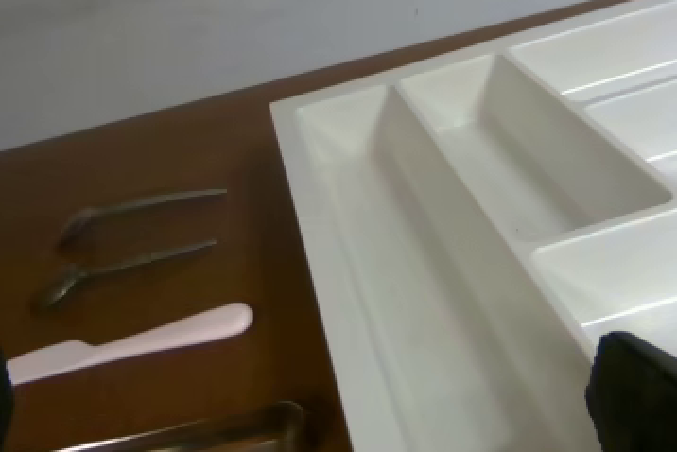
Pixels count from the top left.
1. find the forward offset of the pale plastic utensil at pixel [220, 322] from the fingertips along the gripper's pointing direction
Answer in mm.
195
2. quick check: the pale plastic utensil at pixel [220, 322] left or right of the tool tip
left
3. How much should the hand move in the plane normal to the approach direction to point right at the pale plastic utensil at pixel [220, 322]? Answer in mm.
47 left, then 165 down
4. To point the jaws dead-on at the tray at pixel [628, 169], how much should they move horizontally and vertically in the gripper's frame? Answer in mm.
163 right, then 72 down
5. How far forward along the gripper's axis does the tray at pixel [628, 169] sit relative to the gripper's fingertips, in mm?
202
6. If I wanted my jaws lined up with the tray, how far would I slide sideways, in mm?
163 right
